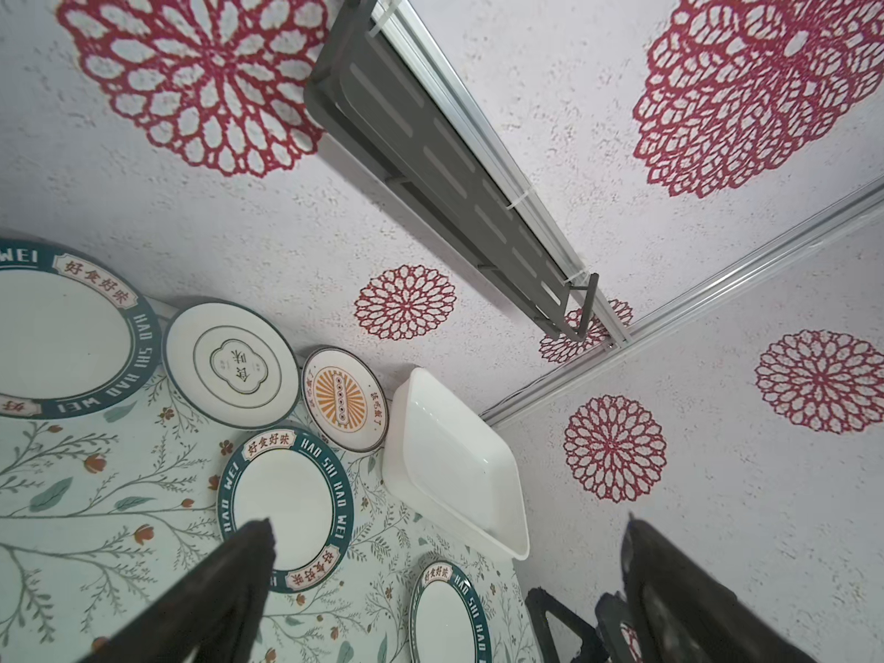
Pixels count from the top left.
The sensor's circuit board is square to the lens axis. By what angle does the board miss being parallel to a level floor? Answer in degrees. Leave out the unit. 67
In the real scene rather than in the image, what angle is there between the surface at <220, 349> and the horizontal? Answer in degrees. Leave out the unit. 1
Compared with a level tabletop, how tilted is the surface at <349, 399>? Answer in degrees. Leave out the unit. 2
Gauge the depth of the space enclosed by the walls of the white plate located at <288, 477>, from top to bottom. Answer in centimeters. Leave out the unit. 1.5
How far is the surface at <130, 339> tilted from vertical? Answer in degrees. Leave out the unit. 72
